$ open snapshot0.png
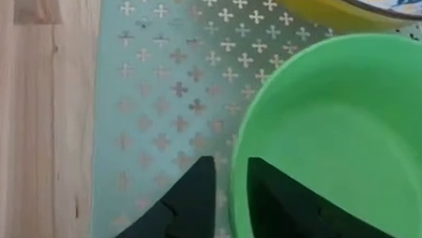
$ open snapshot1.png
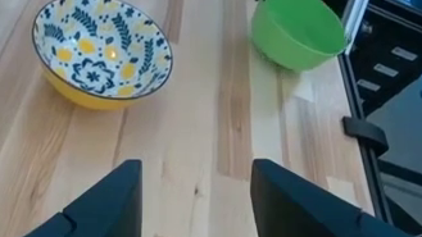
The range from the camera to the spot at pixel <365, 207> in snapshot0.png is 146 mm.
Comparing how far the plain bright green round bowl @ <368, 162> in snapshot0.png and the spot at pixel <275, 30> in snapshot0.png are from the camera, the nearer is the plain bright green round bowl @ <368, 162> in snapshot0.png.
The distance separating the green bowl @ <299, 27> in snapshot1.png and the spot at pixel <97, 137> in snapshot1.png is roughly 339 mm.
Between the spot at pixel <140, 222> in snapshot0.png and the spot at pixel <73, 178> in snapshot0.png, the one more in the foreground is the spot at pixel <140, 222> in snapshot0.png.
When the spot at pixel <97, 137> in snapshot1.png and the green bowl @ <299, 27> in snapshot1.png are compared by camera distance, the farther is the green bowl @ <299, 27> in snapshot1.png.
